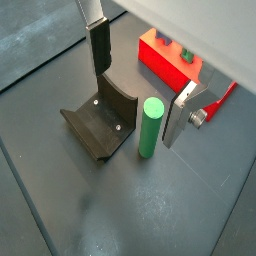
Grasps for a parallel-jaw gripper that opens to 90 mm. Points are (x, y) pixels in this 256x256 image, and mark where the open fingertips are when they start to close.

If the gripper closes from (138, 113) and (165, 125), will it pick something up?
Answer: Yes

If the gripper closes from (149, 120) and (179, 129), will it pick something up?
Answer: No

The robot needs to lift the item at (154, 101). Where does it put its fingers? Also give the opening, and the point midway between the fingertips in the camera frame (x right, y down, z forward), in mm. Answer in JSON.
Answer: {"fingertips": [[135, 118], [166, 128]], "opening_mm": 53, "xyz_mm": [44, -6, 265]}

